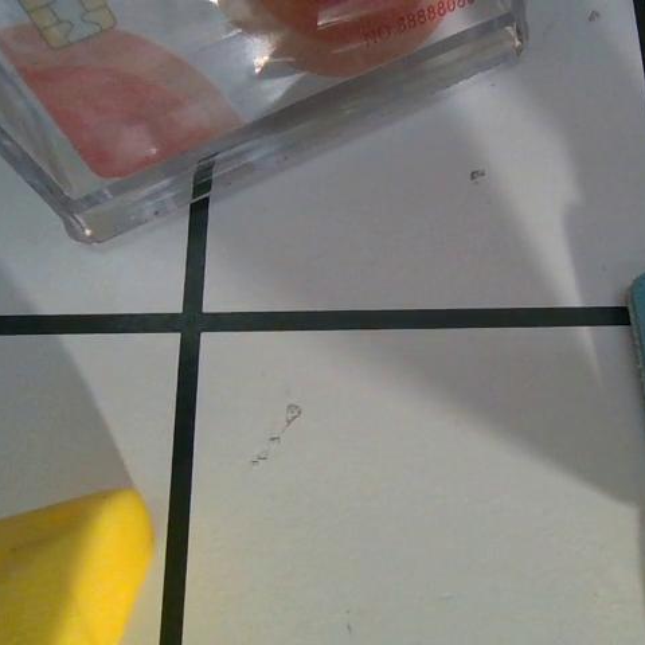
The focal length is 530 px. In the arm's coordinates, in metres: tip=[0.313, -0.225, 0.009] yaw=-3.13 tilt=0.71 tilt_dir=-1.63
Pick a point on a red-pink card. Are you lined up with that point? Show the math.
Red-pink card: at (122, 94)
Going straight down, the gripper lands at: (407, 516)
Error right in the image ~ -0.050 m
Error up in the image ~ 0.071 m
Image right, in the arm's axes = (cos(yaw), sin(yaw)) = (cos(-3.13), sin(-3.13)) = (-1.000, -0.012)
Image up, in the arm's axes = (-sin(yaw), cos(yaw)) = (0.012, -1.000)
Move = error right * image right + error up * image up = -0.050 * (-1.000, -0.012) + 0.071 * (0.012, -1.000) = (0.051, -0.070) m
Goal = tip + move = (0.313, -0.225) + (0.051, -0.070) = (0.364, -0.295) m
Length of the move = sqrt(0.051**2 + (-0.070)**2) = 0.087 m
Lined up (within 0.02 m)? 0.087 >= 0.02, so no
